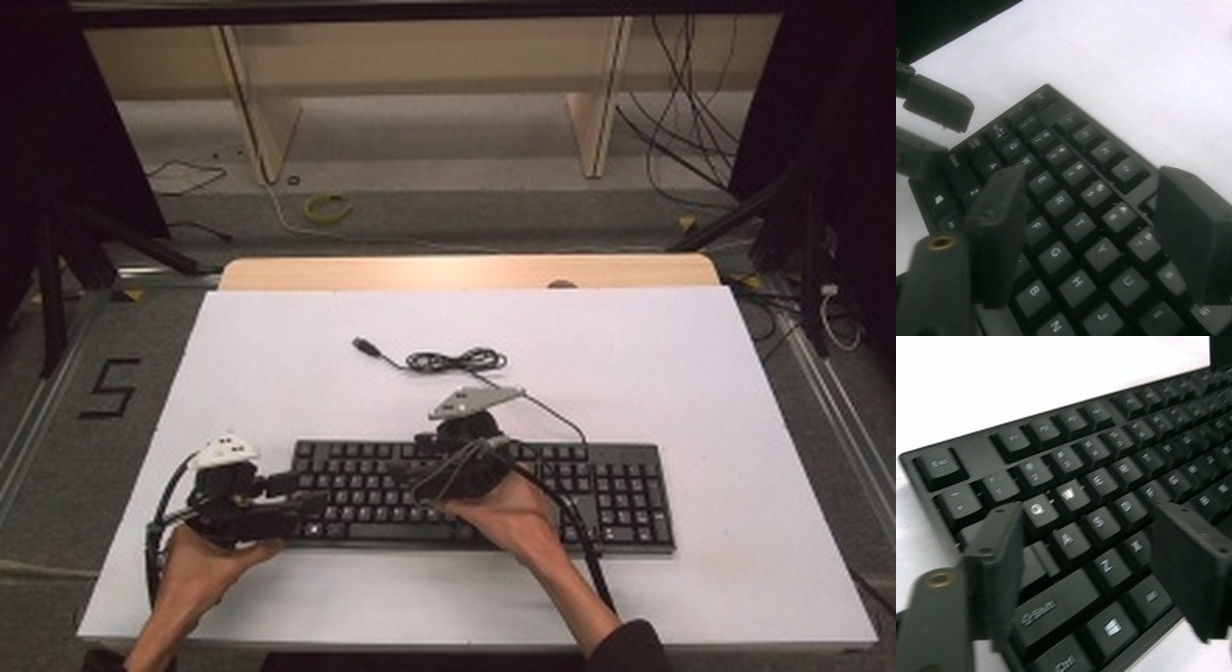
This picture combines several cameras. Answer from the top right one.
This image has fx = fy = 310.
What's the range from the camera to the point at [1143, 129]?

21.4 centimetres

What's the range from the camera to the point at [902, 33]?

38.5 centimetres

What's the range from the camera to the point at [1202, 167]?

18.6 centimetres

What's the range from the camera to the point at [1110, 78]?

25.4 centimetres

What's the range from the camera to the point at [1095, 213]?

16.1 centimetres

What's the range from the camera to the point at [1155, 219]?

10.3 centimetres

